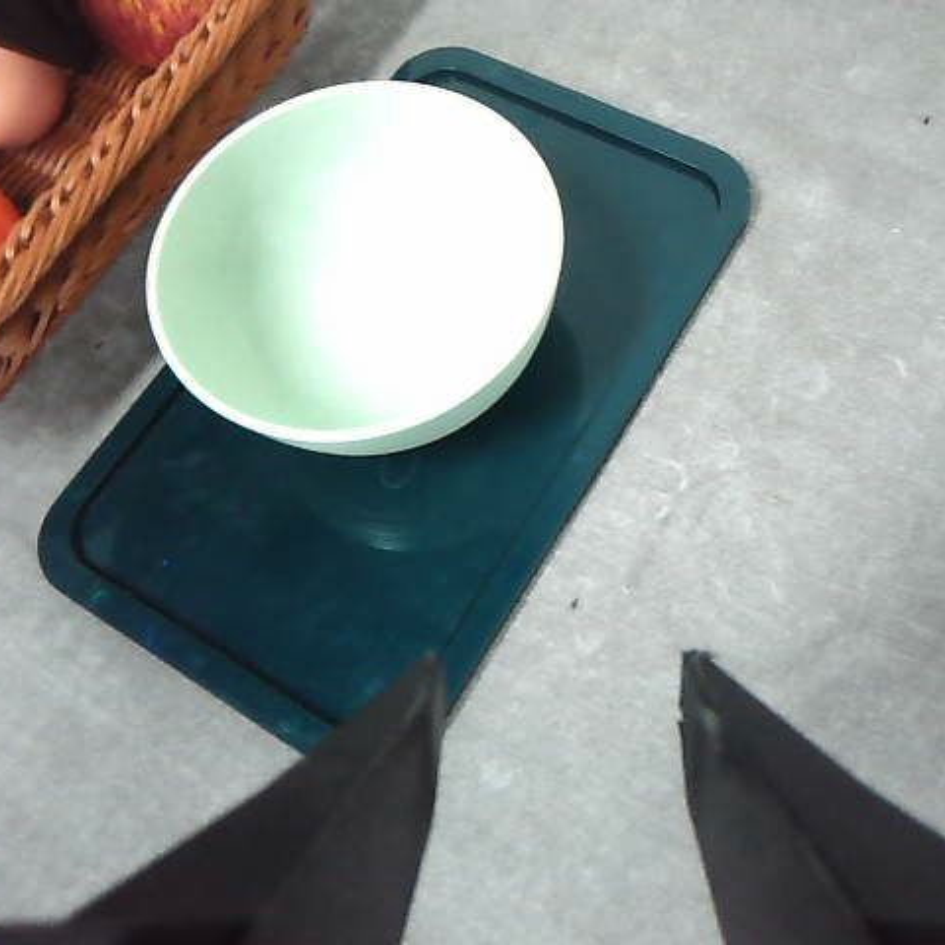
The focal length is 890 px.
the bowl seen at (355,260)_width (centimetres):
13.1
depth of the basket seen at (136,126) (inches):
12.3
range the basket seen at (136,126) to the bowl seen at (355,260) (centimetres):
8.5
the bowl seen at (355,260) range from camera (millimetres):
338
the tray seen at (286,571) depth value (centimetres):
31.0
